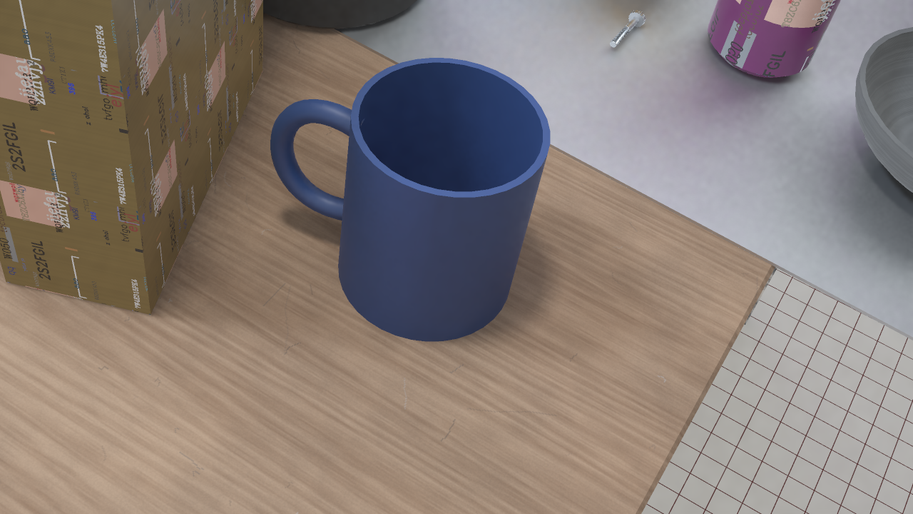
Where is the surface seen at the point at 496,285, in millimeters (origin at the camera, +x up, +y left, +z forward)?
(-12, -17, 463)

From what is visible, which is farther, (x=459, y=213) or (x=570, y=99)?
(x=570, y=99)

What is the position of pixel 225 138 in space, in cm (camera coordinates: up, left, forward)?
(5.6, 11.0, 52.4)

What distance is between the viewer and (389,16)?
60.4cm

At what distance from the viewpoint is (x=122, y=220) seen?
1.377ft

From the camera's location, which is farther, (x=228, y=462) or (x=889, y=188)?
(x=889, y=188)

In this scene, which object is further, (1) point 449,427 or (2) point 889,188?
(2) point 889,188

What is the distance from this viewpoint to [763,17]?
58.8 centimetres

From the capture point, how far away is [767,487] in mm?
1459

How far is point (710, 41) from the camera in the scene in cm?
62.7

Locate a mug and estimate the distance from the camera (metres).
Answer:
[411,228], 0.422 metres

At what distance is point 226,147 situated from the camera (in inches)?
20.84

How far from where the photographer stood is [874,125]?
54.8 centimetres

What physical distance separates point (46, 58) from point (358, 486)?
0.634 feet

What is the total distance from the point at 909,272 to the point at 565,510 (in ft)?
0.749

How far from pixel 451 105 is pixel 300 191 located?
76 mm

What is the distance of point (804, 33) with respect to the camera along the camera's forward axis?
0.593 metres

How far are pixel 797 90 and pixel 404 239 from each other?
299 mm
